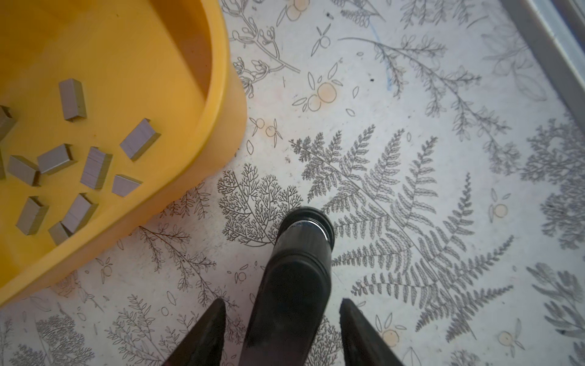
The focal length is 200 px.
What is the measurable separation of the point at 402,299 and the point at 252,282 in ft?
0.33

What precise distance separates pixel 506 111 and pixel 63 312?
13.60 inches

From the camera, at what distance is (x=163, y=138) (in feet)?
0.48

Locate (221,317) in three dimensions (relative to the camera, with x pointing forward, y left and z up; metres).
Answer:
(0.086, 0.026, -0.049)

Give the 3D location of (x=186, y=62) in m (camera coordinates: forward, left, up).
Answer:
(0.142, 0.068, 0.084)

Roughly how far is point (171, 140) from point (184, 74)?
0.04 meters

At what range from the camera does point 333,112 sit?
0.438 feet

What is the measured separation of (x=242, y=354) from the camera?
0.08 meters

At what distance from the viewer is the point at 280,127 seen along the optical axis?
0.454ft

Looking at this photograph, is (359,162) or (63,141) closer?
(359,162)

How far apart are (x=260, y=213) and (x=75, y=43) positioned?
0.599 feet

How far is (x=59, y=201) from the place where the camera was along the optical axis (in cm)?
15.9

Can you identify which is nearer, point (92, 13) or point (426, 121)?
point (426, 121)

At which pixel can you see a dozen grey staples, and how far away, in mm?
(96,172), 148 mm

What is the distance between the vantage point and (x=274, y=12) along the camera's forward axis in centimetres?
13.6

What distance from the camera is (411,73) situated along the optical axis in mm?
127

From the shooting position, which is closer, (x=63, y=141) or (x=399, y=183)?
(x=399, y=183)

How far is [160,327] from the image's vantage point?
0.511 feet
